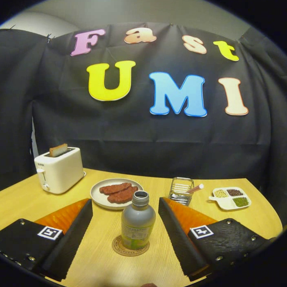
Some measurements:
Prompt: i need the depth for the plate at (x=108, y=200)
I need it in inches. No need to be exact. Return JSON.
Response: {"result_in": 15}

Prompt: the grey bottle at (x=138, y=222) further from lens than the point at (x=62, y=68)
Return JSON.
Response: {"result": false}

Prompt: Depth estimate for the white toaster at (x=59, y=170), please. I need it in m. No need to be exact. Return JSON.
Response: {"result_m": 0.42}

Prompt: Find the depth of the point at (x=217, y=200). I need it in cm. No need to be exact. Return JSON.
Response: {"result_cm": 37}

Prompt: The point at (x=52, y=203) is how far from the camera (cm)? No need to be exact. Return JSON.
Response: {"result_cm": 34}

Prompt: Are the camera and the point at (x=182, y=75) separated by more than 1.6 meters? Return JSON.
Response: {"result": false}

